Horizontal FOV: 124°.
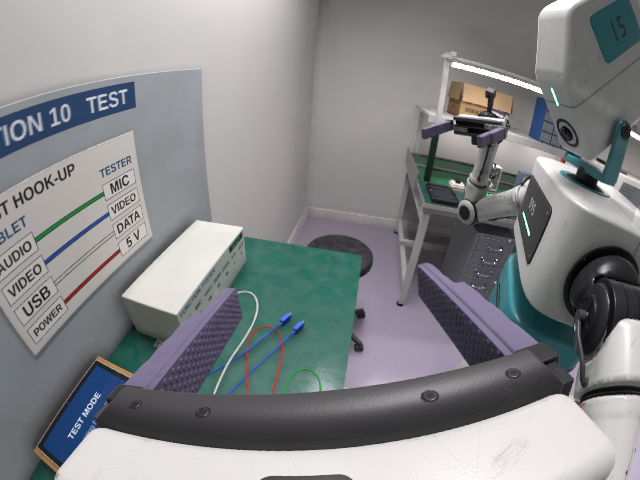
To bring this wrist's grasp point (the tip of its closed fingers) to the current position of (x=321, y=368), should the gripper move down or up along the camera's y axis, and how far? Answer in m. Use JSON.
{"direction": "down", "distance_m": 0.234}

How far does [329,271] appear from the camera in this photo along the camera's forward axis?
874 mm

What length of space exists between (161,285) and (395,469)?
2.168 feet

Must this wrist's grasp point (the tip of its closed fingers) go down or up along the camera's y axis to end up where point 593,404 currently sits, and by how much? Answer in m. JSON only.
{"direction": "down", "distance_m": 0.110}

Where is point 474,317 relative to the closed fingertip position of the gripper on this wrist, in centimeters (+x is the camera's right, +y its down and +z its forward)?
(6.2, -0.4, -9.1)

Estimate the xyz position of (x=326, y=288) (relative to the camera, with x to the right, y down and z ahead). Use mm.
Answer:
(18, 133, 808)

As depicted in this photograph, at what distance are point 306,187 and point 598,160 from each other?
8.544 feet

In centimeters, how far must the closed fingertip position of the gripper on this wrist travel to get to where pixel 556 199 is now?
33.9

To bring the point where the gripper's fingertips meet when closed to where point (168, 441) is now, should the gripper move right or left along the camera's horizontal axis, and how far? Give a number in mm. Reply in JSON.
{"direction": "left", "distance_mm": 43}

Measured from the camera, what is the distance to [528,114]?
1.95m

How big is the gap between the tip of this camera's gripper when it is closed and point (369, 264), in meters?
1.15

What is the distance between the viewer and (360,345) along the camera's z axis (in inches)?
60.36

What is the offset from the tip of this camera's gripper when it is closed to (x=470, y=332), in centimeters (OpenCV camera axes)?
(6.0, 0.3, -9.2)

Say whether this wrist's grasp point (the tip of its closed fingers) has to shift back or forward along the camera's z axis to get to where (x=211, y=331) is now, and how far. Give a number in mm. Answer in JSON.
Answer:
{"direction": "back", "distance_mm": 51}

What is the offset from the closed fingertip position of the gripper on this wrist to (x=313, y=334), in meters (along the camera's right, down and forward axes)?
(-0.020, 0.183, 0.462)

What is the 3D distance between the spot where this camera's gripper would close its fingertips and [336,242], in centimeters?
125.7

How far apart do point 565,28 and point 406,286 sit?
1.70 m

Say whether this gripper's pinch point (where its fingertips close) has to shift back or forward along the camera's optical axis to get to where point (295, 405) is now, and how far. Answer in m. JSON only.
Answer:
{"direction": "back", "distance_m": 0.138}

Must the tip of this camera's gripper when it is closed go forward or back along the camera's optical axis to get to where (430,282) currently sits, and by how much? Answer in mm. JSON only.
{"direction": "back", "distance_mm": 35}

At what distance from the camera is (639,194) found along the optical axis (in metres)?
1.54
